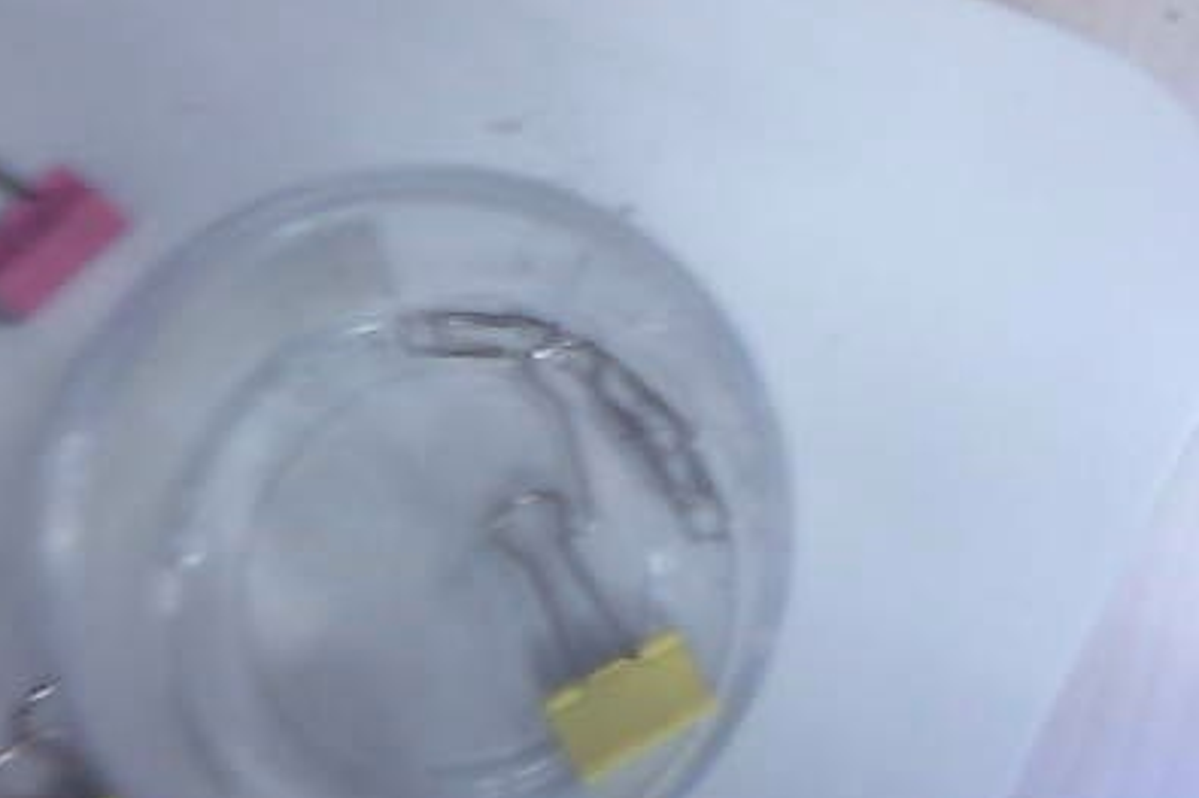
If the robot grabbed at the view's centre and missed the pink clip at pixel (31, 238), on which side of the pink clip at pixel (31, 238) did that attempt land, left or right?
right
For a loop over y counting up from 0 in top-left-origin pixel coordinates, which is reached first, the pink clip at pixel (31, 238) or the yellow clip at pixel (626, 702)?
the pink clip
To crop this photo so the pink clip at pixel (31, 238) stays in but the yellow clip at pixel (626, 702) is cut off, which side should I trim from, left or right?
right
